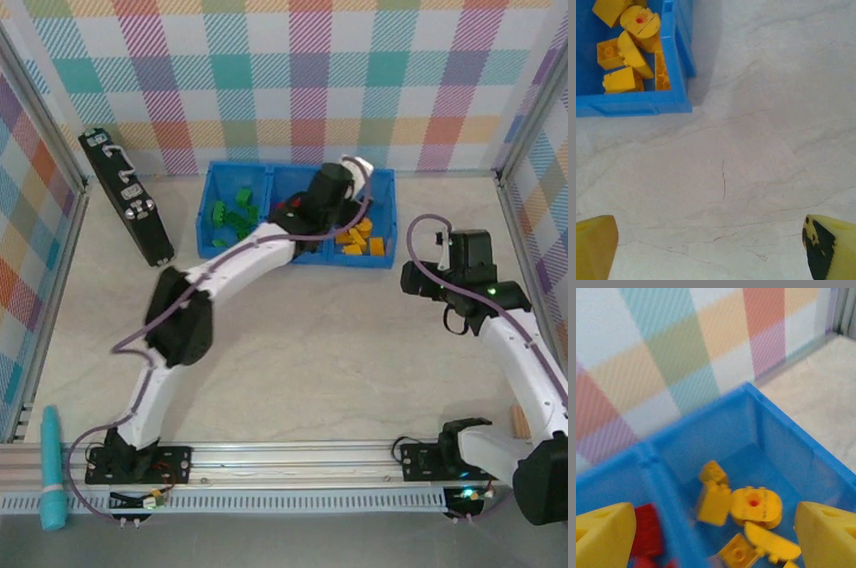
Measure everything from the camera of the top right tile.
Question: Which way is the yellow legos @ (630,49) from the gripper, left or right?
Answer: Left.

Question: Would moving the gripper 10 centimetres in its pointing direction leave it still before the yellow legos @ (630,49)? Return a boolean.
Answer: True

